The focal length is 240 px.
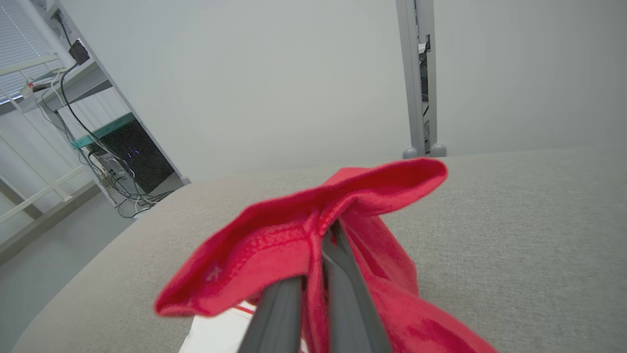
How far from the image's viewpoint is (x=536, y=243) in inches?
8.46

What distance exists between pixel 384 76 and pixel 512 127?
0.32 metres

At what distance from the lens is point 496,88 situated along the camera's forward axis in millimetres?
520

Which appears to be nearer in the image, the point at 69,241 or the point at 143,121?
the point at 143,121

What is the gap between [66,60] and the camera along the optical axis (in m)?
1.24

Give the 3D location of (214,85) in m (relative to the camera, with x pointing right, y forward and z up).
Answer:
(-0.309, 0.751, 0.349)

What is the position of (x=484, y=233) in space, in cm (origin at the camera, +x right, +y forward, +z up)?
(17.3, 23.9, -3.8)

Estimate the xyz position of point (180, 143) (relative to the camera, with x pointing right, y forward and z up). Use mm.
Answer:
(-540, 975, 215)

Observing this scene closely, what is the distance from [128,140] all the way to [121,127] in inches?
3.49

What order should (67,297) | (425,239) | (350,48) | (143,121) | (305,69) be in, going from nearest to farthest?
(425,239), (67,297), (350,48), (305,69), (143,121)

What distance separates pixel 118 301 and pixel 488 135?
815mm

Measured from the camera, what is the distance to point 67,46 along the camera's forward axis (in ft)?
4.01

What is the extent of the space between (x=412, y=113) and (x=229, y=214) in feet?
1.67

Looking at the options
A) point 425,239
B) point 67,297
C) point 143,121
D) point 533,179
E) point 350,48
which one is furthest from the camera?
point 143,121

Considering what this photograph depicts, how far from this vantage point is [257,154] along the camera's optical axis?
34.20 inches

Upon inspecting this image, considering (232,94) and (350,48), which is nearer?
(350,48)

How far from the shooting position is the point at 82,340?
1.010 ft

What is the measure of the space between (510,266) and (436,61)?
499 mm

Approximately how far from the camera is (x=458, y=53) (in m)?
0.51

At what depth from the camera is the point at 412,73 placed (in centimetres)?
56.2

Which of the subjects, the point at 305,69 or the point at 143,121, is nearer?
the point at 305,69

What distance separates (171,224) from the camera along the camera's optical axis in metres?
0.48

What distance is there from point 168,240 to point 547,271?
51.2 cm
